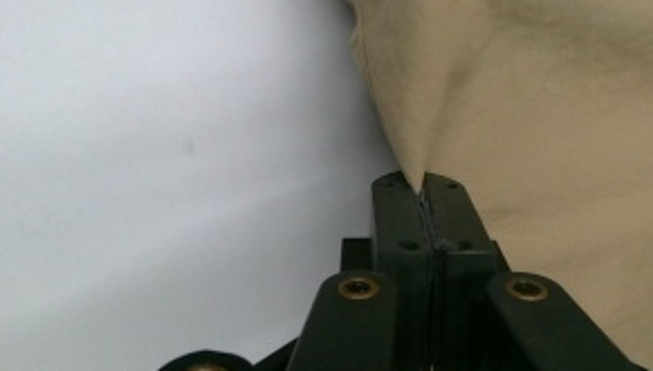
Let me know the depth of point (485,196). 13.9 cm
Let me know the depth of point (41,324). 12.0 cm
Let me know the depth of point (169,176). 13.9 cm
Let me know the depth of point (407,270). 8.3 cm
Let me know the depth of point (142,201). 13.5 cm
